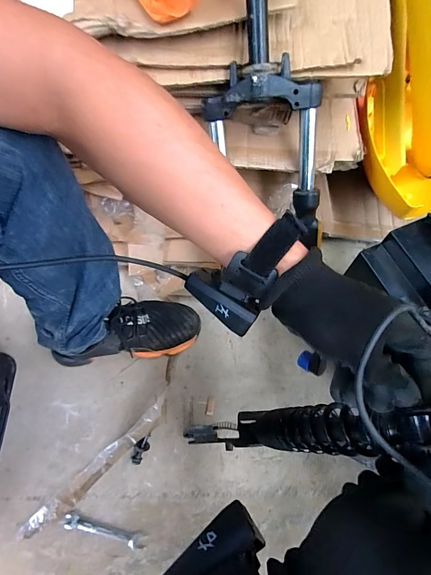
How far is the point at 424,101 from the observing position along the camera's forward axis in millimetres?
621

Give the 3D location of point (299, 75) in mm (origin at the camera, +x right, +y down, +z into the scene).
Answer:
(121, -302, 480)

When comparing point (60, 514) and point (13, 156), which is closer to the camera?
point (13, 156)

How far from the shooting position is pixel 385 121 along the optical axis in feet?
2.039

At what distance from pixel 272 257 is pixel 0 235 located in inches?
8.56

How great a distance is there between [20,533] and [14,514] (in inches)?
1.18

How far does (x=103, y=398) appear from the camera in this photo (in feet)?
1.959

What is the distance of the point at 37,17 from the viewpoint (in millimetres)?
201

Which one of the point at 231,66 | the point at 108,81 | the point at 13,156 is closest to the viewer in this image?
the point at 108,81

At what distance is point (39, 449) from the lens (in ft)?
1.870

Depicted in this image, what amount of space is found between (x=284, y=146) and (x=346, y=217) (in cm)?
22.3

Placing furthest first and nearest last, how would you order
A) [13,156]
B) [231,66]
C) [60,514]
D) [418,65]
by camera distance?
1. [418,65]
2. [60,514]
3. [231,66]
4. [13,156]

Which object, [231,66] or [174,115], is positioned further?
[231,66]

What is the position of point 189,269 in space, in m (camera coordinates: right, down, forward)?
(-0.051, -0.036, 0.671)

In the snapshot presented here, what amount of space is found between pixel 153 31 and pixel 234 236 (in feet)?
1.227

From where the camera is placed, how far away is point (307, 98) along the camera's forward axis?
478 mm

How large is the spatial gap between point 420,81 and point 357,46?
25.2 cm

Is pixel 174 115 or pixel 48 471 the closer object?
pixel 174 115

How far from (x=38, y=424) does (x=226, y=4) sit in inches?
27.82

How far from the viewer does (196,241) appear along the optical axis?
258mm

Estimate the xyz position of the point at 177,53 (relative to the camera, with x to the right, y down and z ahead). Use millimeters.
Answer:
(-53, -331, 477)

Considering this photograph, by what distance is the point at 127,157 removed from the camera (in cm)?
22.8

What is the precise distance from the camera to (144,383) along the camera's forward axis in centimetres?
60.6
